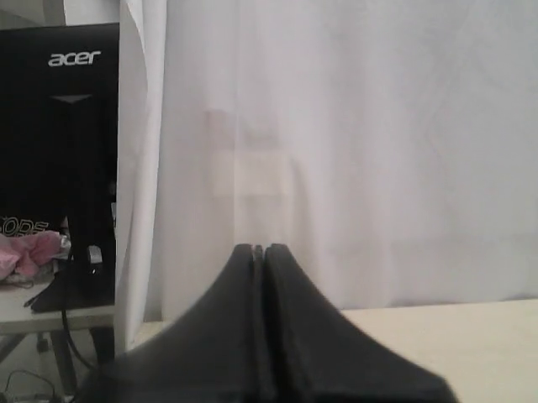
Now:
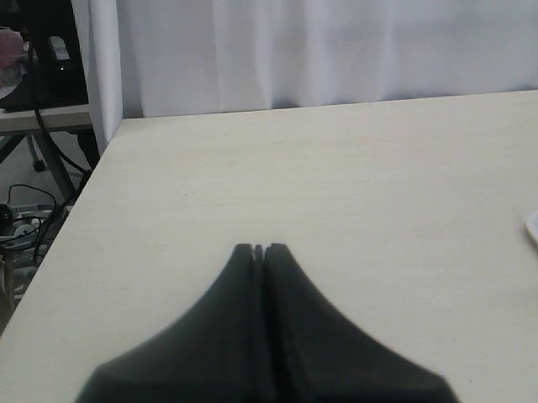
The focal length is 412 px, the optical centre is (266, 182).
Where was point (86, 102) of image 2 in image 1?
[112, 304]
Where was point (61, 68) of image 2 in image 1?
[93, 271]
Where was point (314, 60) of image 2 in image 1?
[322, 271]
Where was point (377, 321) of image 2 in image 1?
out of view
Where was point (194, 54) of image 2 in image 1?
[215, 266]
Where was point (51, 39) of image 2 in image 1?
[89, 248]
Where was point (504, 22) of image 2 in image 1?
[488, 239]
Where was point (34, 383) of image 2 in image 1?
out of view
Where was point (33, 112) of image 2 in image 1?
[60, 314]
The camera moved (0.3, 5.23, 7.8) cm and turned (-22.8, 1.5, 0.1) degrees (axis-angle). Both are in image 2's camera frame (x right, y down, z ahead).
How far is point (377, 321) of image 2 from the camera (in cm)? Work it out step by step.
Match in image 1: out of view, so can't triangulate
Depth by eye ≈ 33.2 cm
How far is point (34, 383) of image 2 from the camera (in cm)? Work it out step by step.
Match in image 1: out of view, so can't triangulate
Depth by eye ≈ 30.5 cm
